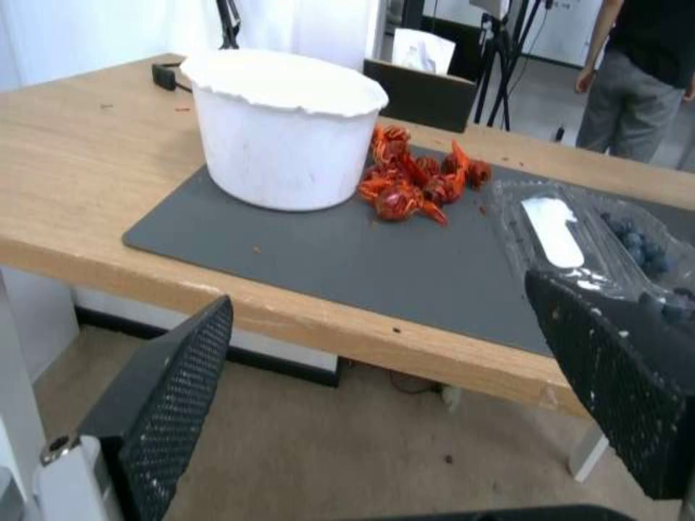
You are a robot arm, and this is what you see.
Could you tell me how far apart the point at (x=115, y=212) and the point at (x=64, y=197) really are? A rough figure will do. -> around 5 cm
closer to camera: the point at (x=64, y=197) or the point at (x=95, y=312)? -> the point at (x=64, y=197)
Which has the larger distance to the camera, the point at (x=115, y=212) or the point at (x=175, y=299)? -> the point at (x=115, y=212)
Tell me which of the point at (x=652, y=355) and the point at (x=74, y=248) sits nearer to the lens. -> the point at (x=652, y=355)
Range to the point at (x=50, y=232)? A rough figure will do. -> around 29 cm
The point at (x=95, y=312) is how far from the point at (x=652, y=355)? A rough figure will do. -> around 156 cm
